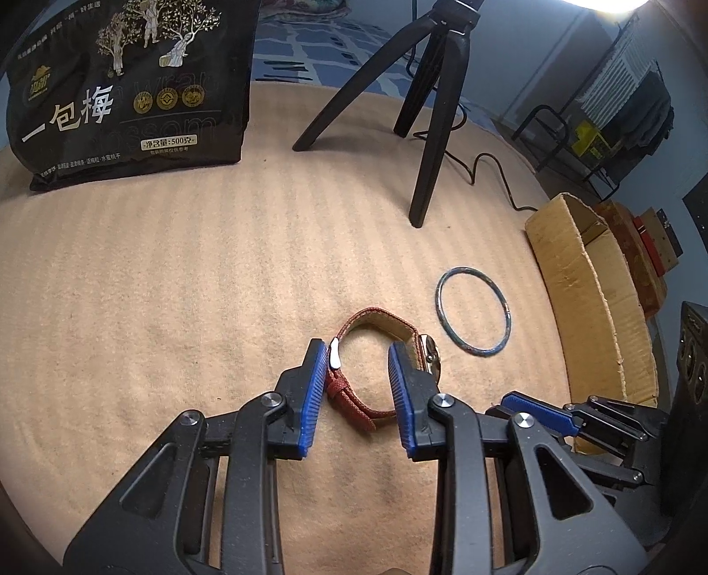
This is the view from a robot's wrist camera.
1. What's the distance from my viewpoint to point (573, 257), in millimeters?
186 mm.
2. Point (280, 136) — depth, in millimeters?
213 mm.
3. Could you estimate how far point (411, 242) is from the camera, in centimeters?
19.8 cm.
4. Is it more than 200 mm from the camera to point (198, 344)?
No.
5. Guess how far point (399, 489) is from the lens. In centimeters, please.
11.3 cm.
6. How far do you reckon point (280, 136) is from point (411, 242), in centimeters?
14.8 cm.
